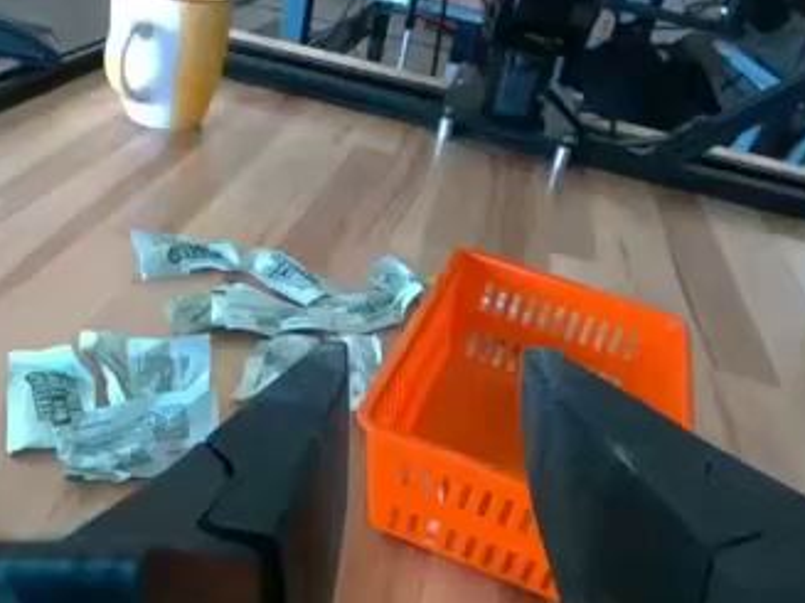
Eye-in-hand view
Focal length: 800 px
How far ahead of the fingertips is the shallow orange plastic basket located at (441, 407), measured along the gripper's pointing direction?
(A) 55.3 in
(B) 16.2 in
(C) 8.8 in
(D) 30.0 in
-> (C)
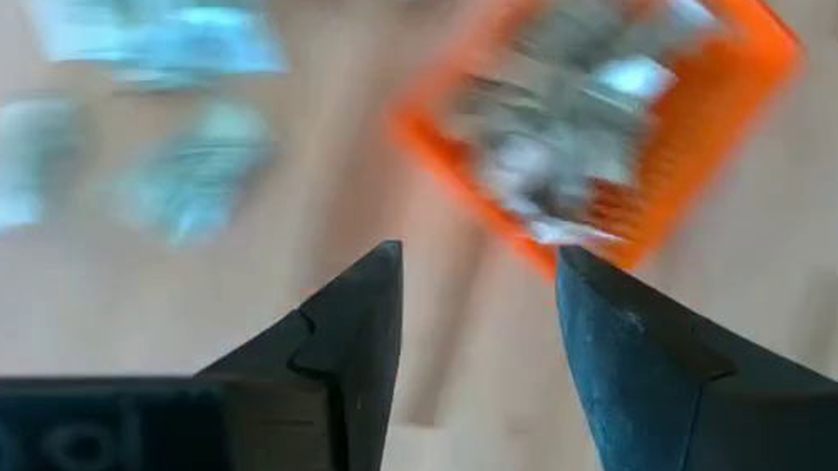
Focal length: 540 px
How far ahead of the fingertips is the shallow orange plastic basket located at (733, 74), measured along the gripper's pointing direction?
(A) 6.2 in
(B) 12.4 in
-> (A)
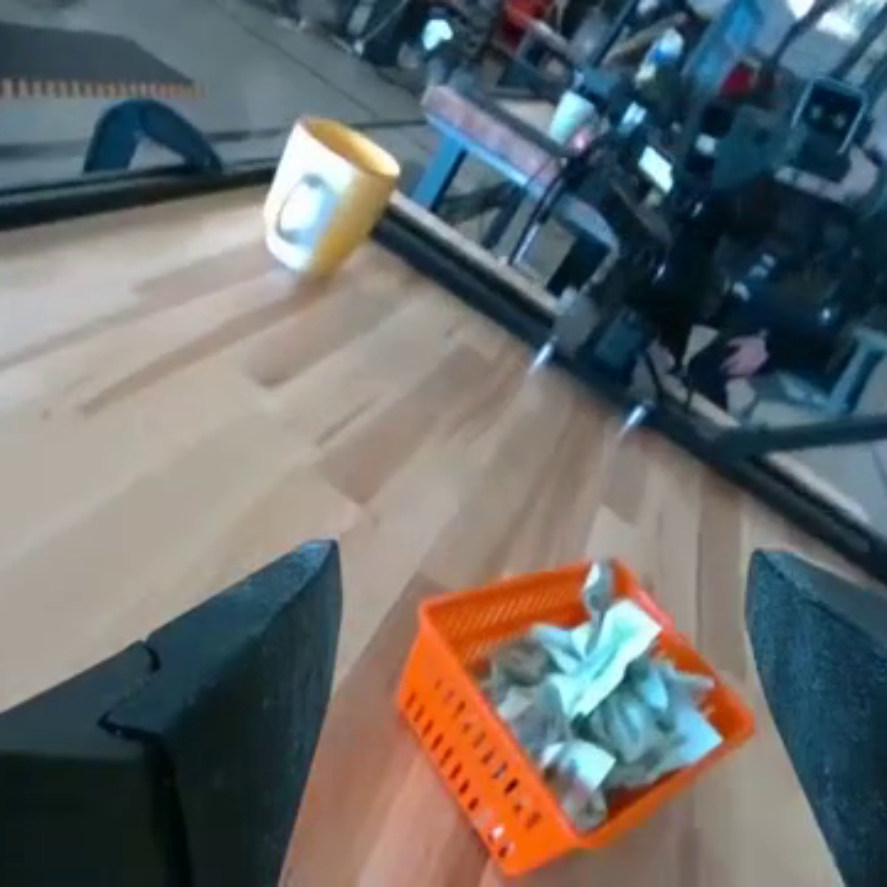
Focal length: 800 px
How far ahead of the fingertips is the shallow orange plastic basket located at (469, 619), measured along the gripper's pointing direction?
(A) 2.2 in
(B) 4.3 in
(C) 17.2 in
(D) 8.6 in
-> (D)
